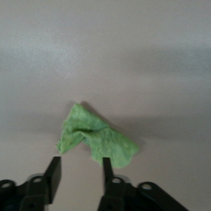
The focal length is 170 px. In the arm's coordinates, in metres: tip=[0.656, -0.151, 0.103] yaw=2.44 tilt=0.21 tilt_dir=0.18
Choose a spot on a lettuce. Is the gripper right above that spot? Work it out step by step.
Lettuce: at (95, 138)
Spot straight below the gripper: (92, 136)
Offset right in the picture ≈ 0.004 m
Offset up in the picture ≈ -0.002 m
Picture right, in the arm's axes = (cos(yaw), sin(yaw)) = (cos(2.44), sin(2.44)) = (-0.764, 0.645)
Picture up, in the arm's axes = (-sin(yaw), cos(yaw)) = (-0.645, -0.764)
Move = offset right × picture right + offset up × picture up = 0.004 × (-0.764, 0.645) + (-0.002) × (-0.645, -0.764) = (-0.002, 0.004) m
New position = tip + move = (0.656, -0.151) + (-0.002, 0.004) = (0.654, -0.147) m
Length of the move = √((-0.002)² + 0.004²) = 0.004 m
Lined up (within 0.02 m)? 0.004 < 0.02, so yes
